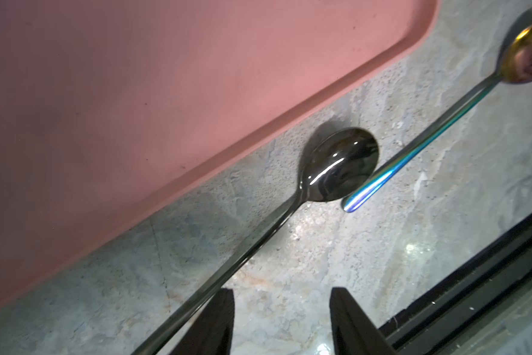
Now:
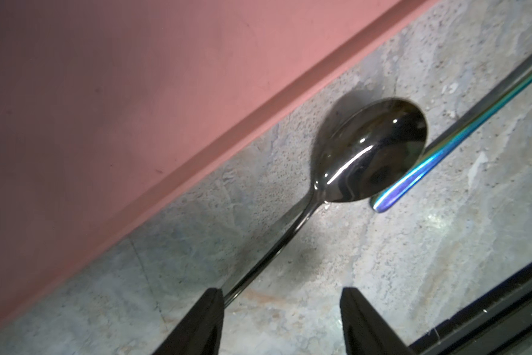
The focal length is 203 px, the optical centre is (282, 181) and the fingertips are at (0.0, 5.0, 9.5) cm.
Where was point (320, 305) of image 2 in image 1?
[301, 290]
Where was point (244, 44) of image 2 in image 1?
[255, 82]
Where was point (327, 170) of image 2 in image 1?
[310, 174]
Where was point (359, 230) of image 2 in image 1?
[333, 226]
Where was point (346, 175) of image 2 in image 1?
[323, 180]
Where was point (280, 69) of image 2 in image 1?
[279, 101]
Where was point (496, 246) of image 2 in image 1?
[438, 247]
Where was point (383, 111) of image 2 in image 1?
[347, 135]
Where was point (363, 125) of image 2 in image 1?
[334, 144]
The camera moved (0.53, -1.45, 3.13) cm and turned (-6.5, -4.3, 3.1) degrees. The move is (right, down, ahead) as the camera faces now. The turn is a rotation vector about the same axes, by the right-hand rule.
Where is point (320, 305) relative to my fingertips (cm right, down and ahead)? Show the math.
In image 1: (301, 290)
Lens distortion: small
With the camera's turn undone = (301, 290) rotated by (6.5, 4.3, -3.1) degrees = (320, 261)
Disparity in y = 261 - 305 = -44 px
Pixels from centre = 261 - 181 = 80 px
Depth = (focal length · move down - pixels from centre · move ahead) / disparity = (203 · (-1.45) - 80 · 3.13) / (-44) = (-294.35 - 250.4) / (-44) = -544.75 / (-44) = 12.4 cm
Right of the camera ≈ 2.3 cm
Down from the camera ≈ 7.2 cm
From the fingertips = (right, down, depth) - fingertips = (2.3, 7.2, 12.4) - (0.0, 5.0, 9.5) = (2.3, 2.2, 2.9) cm
Is that point where the fingertips would close? no
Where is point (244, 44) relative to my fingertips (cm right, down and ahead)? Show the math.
In image 1: (255, 82)
Lens distortion: small
With the camera's turn undone = (255, 82) rotated by (6.5, 4.3, -3.1) degrees = (263, 54)
Disparity in x = 263 - 244 = 19 px
Pixels from centre = 263 - 282 = -19 px
Depth = (focal length · move right - pixels from centre · move ahead) / disparity = (203 · 0.53 - (-19) · 3.13) / 19 = (107.59 - (-59.47)) / 19 = 167.06 / 19 = 8.8 cm
Right of the camera ≈ -1.7 cm
Down from the camera ≈ -5.6 cm
From the fingertips = (right, down, depth) - fingertips = (-1.7, -5.6, 8.8) - (0.0, 5.0, 9.5) = (-1.7, -10.6, -0.7) cm
Is that point where the fingertips would close? no
